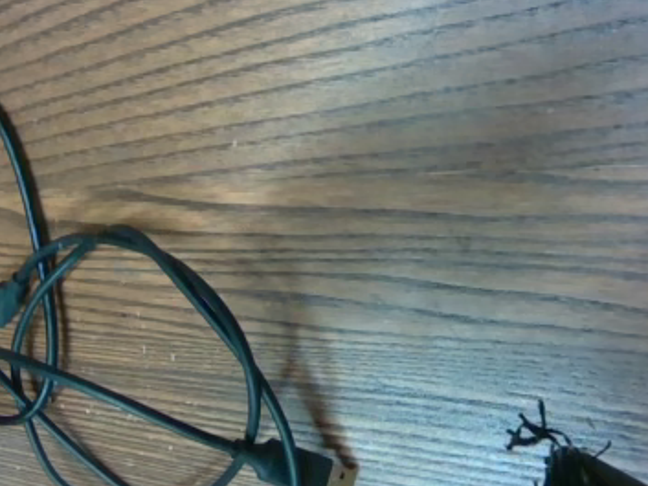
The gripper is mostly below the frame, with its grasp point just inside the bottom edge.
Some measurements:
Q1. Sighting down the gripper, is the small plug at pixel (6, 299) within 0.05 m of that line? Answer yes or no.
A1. no

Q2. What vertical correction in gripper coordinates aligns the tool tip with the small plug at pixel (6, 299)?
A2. down: 0.048 m

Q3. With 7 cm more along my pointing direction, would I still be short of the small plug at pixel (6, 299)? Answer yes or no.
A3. yes

